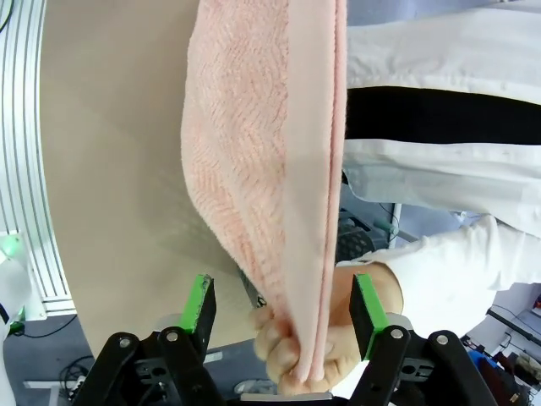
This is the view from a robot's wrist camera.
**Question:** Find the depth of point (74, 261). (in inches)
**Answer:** 19.6 inches

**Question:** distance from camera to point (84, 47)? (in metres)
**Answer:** 0.406 metres

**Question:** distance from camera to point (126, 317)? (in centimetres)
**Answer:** 57.0 centimetres

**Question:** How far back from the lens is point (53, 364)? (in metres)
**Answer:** 1.358 metres

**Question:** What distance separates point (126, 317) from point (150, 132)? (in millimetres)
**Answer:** 383 millimetres

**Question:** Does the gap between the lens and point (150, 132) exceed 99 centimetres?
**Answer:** no

